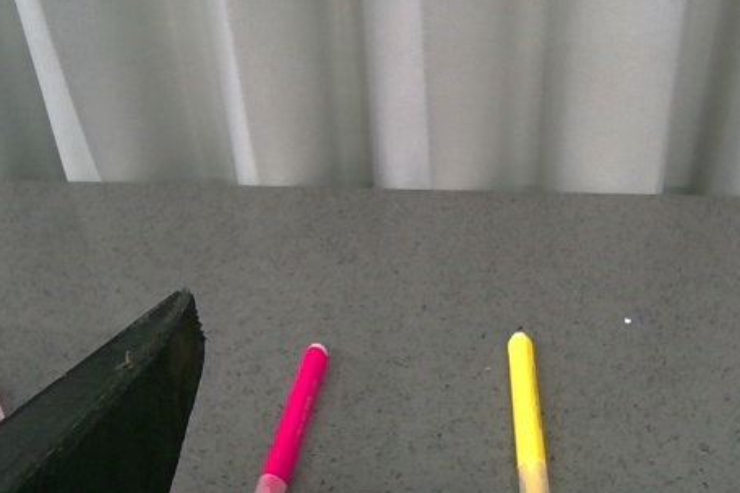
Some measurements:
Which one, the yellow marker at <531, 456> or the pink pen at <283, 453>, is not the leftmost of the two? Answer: the yellow marker
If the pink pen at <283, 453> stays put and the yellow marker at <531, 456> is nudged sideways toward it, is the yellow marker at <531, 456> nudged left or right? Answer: left
